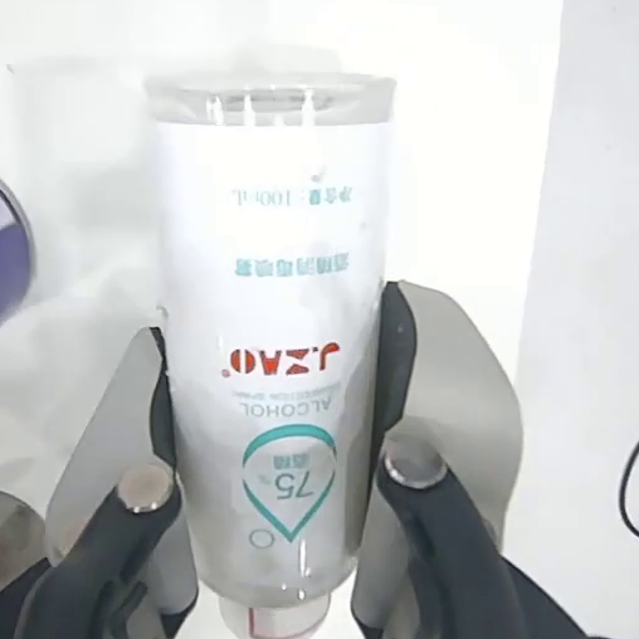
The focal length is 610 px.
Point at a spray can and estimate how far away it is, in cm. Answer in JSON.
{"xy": [274, 169], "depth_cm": 7.7}
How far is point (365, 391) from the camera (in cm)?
9.8
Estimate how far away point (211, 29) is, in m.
0.12
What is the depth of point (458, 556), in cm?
7.3
